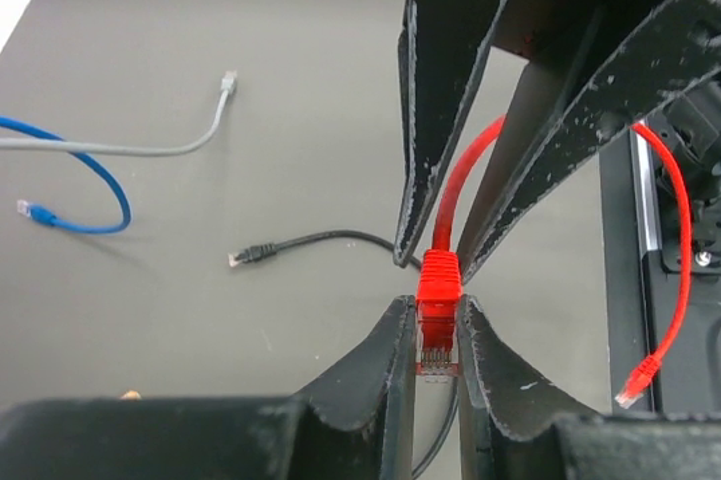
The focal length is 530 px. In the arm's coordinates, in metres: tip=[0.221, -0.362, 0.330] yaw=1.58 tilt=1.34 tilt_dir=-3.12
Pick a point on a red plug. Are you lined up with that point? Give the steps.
Red plug: pixel (438, 288)
Spot straight below the gripper: (436, 309)
Gap right in the image ≈ 0.001 m
Gap up in the image ≈ 0.006 m
Image right, in the arm's axes = (cos(yaw), sin(yaw)) = (cos(1.58), sin(1.58)) = (-0.009, 1.000)
Image up, in the arm's axes = (-sin(yaw), cos(yaw)) = (-1.000, -0.009)
Move = gap right × image right + gap up × image up = 0.001 × (-0.009, 1.000) + 0.006 × (-1.000, -0.009) = (-0.006, 0.001) m
Target = tip + move = (0.221, -0.362) + (-0.006, 0.001) = (0.215, -0.361) m
Distance to move = √((-0.006)² + 0.001²) = 0.006 m
Lined up (within 0.02 m)? 0.006 < 0.02, so yes
